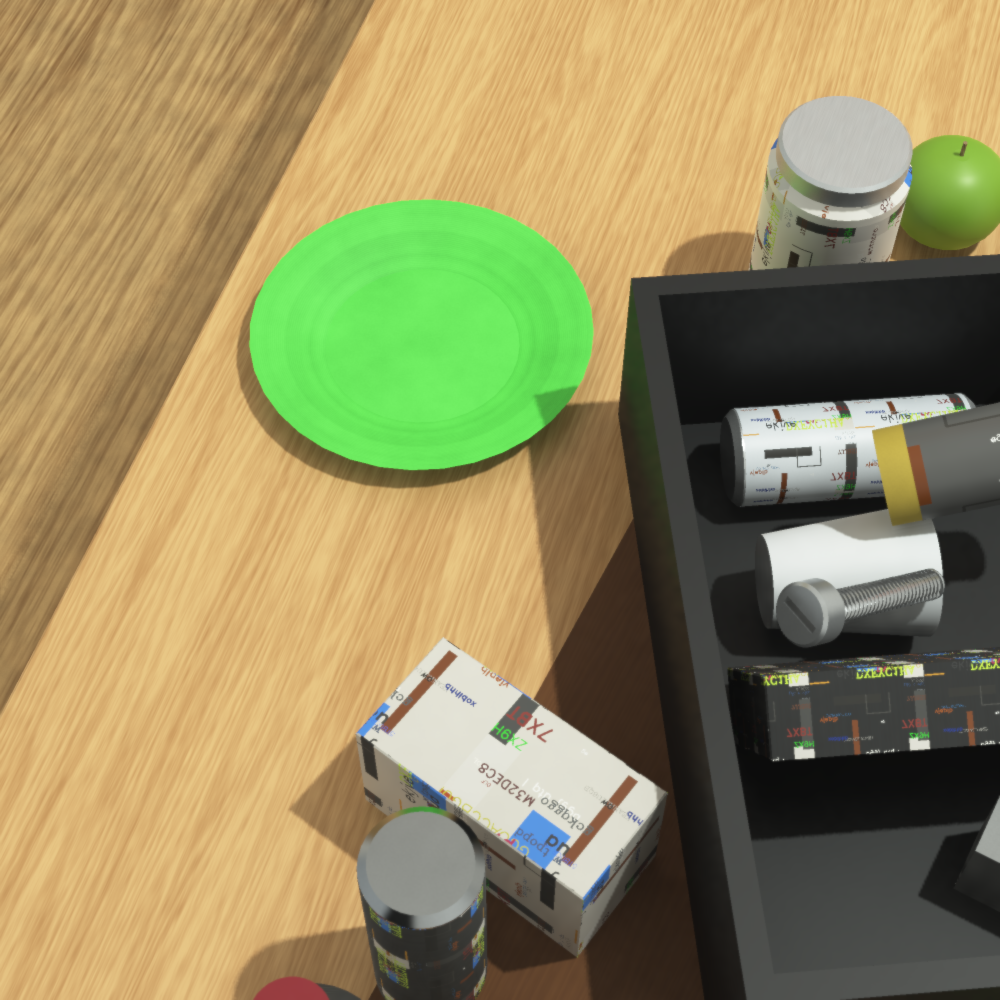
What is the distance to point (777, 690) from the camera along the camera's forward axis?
0.81 m

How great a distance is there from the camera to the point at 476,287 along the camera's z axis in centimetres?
106.6

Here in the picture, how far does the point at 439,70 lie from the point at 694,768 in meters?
0.56

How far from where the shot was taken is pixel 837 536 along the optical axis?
0.90 meters

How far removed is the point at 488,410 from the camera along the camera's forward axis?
1013mm

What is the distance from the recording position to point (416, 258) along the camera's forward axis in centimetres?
107.5

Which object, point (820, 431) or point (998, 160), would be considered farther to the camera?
point (998, 160)

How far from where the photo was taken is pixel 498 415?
100.8 cm

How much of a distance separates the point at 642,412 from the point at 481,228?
0.22m

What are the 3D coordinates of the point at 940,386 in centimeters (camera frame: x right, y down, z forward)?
(24.7, -6.4, 100.1)

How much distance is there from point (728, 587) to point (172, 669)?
297 mm

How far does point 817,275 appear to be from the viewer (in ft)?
3.02

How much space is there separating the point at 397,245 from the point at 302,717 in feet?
1.03

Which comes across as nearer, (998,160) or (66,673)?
(66,673)

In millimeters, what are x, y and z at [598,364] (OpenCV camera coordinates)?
(57, -79, 1040)

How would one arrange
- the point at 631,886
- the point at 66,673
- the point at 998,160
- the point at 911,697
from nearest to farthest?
the point at 911,697 → the point at 631,886 → the point at 66,673 → the point at 998,160

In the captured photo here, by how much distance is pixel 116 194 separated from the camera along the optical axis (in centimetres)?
227.8
